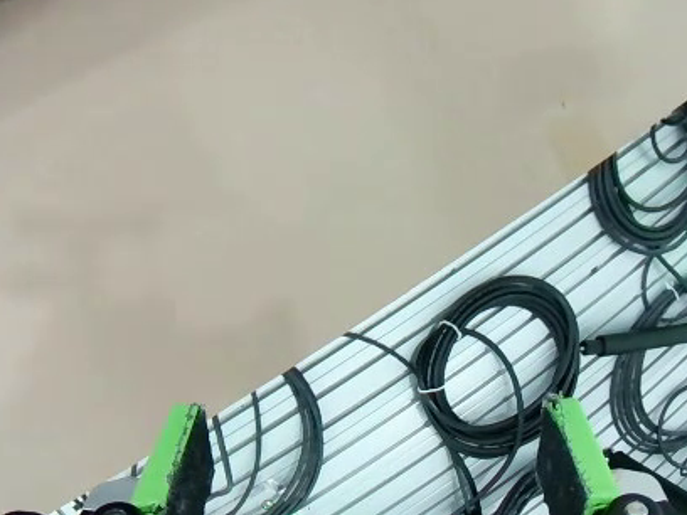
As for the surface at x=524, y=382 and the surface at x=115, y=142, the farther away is the surface at x=524, y=382.
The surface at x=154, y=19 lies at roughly thirty-three centimetres from the camera.
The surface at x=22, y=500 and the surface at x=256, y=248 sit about twenty-four centimetres from each other.
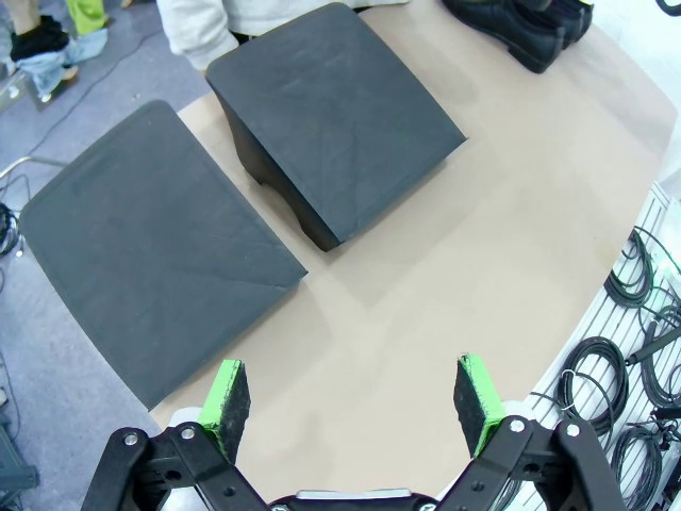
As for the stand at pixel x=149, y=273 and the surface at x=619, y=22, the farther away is the surface at x=619, y=22.
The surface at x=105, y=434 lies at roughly one hundred twelve centimetres from the camera.
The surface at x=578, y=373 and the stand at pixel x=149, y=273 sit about sixty-eight centimetres from each other.
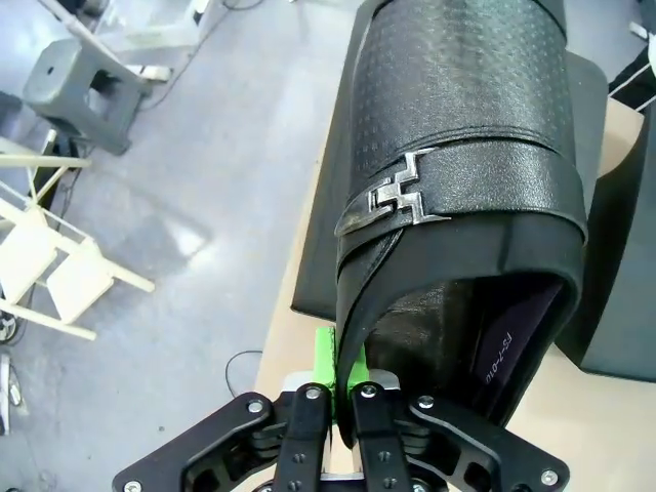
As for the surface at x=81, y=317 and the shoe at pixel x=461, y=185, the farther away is the surface at x=81, y=317.
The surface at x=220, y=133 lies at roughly one hundred thirty-four centimetres from the camera.
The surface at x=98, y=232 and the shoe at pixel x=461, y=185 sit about one hundred sixty-two centimetres from each other.
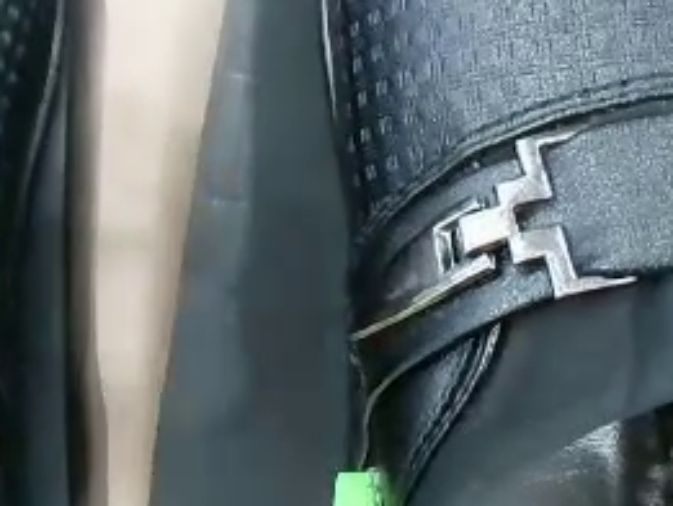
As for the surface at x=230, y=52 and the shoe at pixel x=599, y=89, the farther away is the surface at x=230, y=52.
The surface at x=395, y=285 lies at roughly twelve centimetres from the camera.
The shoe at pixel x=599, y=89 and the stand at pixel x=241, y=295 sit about fourteen centimetres from each other.
